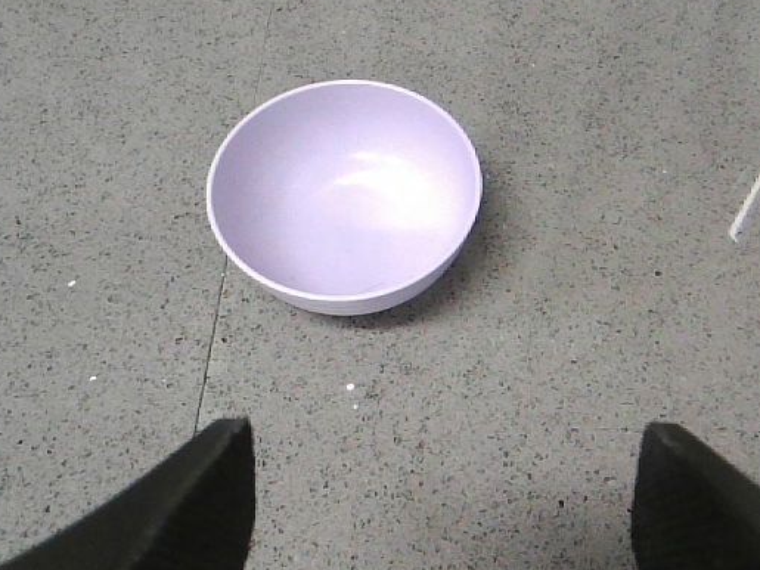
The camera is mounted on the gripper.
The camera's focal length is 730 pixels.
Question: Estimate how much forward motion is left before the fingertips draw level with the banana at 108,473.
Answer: I can't see the banana here.

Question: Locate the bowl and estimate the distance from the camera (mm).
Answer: 344,188, 406 mm

